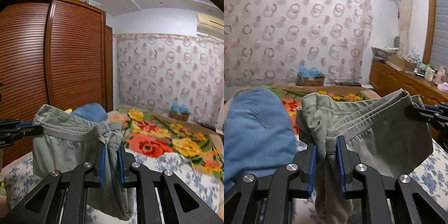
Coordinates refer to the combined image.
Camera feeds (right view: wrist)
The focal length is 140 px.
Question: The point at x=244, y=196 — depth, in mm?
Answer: about 49 mm

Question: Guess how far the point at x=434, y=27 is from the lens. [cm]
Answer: about 138.2 cm

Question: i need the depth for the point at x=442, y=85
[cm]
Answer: about 120.5 cm

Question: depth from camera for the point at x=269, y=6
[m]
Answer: about 1.311 m

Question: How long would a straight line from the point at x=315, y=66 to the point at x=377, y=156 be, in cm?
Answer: about 193.6 cm

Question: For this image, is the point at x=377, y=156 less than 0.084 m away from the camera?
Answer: nope

